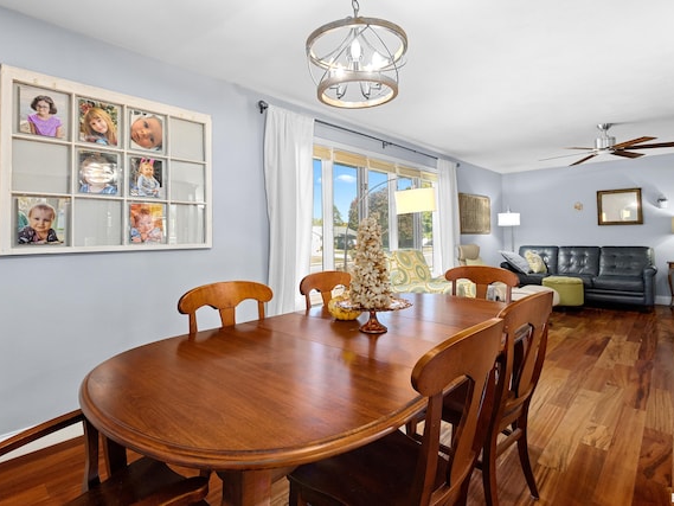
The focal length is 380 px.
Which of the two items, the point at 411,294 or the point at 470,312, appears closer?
the point at 470,312

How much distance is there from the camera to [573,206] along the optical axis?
696 centimetres

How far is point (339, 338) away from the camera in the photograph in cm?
148

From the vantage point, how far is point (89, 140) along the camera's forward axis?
2272mm

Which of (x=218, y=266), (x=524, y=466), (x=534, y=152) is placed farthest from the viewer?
(x=534, y=152)

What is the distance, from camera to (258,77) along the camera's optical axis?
2929mm

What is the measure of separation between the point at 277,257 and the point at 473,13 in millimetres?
2164

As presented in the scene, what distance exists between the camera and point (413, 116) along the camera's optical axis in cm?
397

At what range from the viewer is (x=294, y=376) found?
1079 millimetres

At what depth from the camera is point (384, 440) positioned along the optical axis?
50.1 inches

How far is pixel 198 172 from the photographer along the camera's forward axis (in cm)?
278

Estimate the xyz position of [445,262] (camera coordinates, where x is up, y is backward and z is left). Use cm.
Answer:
(-13, -538, -154)

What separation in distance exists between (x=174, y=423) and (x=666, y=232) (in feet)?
25.5

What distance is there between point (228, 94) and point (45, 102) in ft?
4.08

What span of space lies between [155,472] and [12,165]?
6.20 ft

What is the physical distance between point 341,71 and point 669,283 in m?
6.94

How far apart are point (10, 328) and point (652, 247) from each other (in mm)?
8090

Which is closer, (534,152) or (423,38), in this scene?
(423,38)

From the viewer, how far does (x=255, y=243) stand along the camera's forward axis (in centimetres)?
315

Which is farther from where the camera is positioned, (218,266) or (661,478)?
(218,266)

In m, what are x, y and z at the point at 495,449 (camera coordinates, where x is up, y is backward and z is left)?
(-0.75, -1.45, -0.60)

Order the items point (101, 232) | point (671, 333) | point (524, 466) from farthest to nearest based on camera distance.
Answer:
1. point (671, 333)
2. point (101, 232)
3. point (524, 466)

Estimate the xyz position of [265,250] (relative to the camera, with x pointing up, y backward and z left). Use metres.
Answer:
(0.02, -3.21, 0.61)
